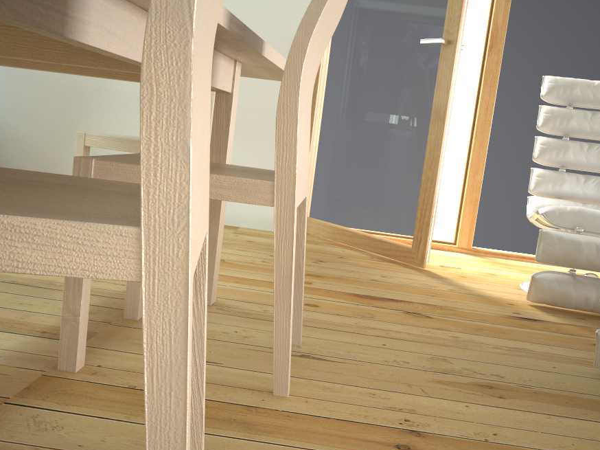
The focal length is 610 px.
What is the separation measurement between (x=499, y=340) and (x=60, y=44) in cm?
145

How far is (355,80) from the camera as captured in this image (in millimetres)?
3045

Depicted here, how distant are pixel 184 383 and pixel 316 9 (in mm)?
814

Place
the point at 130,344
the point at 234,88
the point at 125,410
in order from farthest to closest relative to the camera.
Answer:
the point at 234,88 > the point at 130,344 > the point at 125,410

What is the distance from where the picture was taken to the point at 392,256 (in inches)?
112

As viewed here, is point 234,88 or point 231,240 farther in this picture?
point 231,240

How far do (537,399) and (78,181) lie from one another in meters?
1.13

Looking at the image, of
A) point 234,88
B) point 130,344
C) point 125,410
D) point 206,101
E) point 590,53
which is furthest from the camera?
point 590,53

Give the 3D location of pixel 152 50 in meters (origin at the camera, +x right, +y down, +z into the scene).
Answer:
(-0.13, -0.15, 0.51)

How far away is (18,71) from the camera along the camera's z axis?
3.32m

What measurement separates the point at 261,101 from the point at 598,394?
224 centimetres

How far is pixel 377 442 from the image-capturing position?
1116 millimetres

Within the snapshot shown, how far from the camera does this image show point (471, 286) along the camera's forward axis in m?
2.54

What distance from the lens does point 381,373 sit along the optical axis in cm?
145

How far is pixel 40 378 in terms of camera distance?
47.8 inches

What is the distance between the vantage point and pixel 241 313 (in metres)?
1.79

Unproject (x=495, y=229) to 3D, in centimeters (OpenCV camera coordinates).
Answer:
(108, 2, 334)

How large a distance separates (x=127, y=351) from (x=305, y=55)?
77 centimetres

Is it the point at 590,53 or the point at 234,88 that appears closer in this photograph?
the point at 234,88

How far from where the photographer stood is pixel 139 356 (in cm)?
138

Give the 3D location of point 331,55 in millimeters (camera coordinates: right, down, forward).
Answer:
(168, -892, 3178)

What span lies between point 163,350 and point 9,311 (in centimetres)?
119

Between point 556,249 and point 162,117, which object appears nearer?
point 162,117
